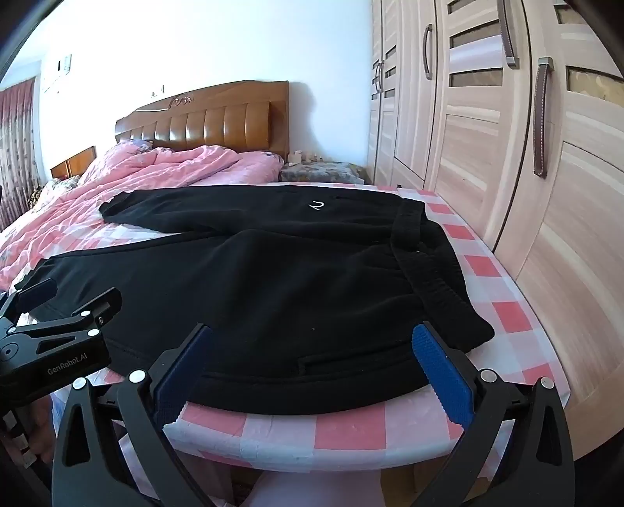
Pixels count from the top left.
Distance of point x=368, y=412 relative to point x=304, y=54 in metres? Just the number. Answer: 2.024
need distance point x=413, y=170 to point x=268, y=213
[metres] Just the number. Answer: 0.617
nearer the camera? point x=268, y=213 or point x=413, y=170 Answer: point x=268, y=213
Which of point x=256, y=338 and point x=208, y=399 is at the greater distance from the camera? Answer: point x=256, y=338
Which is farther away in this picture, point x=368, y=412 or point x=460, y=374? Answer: point x=368, y=412
